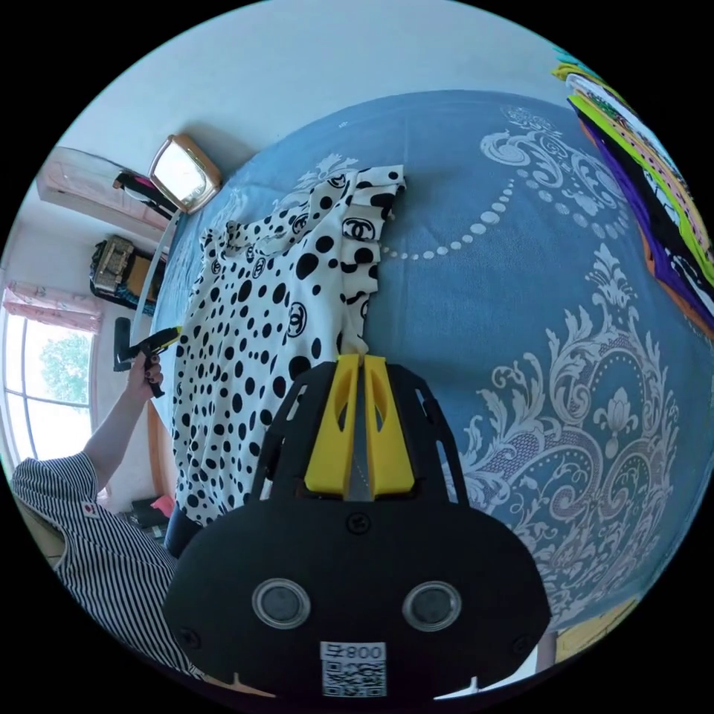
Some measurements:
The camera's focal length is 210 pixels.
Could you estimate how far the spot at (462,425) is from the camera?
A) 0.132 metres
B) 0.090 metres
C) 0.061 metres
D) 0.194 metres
D
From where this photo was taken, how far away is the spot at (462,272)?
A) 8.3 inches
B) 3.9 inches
A
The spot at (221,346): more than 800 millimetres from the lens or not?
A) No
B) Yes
A
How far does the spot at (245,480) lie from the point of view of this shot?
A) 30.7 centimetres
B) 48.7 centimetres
A
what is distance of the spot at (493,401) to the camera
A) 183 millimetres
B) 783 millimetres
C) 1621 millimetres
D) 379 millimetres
A
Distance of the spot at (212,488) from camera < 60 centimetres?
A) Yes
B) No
A
